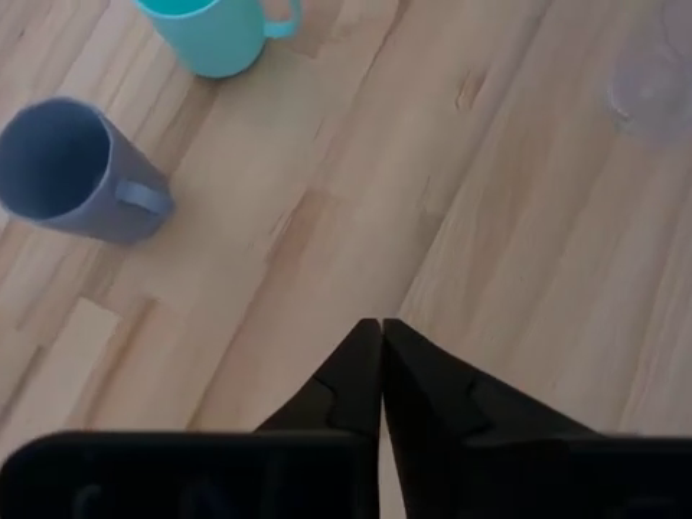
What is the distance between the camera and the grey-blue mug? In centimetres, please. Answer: About 36 centimeters
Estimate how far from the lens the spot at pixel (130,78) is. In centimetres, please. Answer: About 42 centimeters
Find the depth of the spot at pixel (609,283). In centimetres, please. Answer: About 32 centimeters
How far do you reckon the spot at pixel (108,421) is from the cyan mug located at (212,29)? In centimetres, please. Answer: About 31 centimeters
